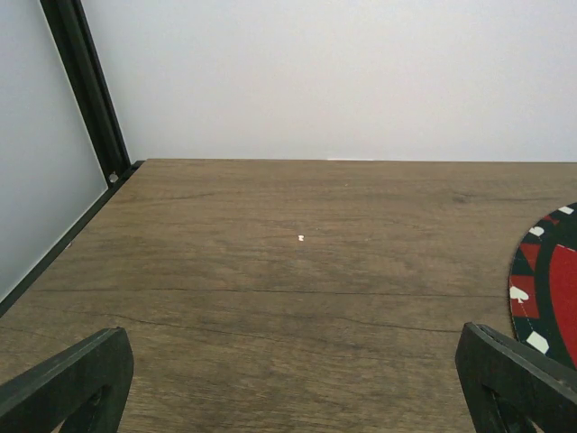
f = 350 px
Is the surface at (169, 288) farther from the camera than the surface at (362, 338), or is it the other way around? Return JSON.
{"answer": "surface at (169, 288)"}

depth from camera for the surface at (177, 206)
Answer in millimetres. Return JSON.
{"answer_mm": 374}

Which is at less depth: the surface at (260, 275) or the surface at (508, 96)? Return JSON.
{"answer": "surface at (260, 275)"}

How far is the surface at (182, 211) located from the surface at (169, 288) in millimetres? Return JSON.
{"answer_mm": 110}

Guess how far the surface at (182, 211) is from the lens. Answer in millimetres. Return JSON.
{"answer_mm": 365}

